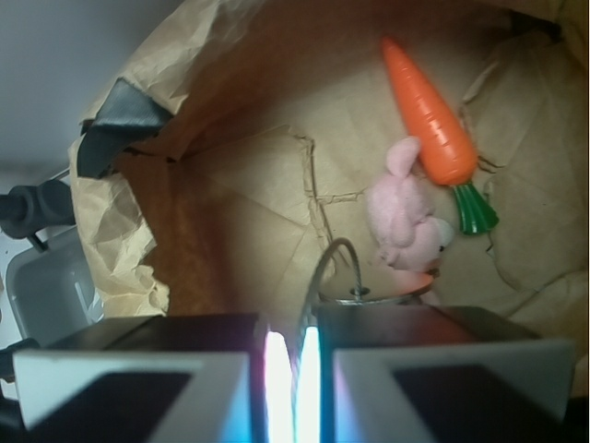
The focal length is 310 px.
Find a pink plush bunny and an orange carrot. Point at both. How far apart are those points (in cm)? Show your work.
Pink plush bunny: pixel (412, 239), depth ≈ 16.3 cm
Orange carrot: pixel (447, 152), depth ≈ 16.6 cm
Gap across the image ≈ 5.3 cm
Depth gap = 16.6 - 16.3 = 0.3 cm
Straight-line distance = √(gap across the image² + depth gap²) = √(5.3² + 0.3²) = 5.3 cm
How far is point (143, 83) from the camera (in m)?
0.11
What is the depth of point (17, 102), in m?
0.17
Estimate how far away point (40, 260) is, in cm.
28.3
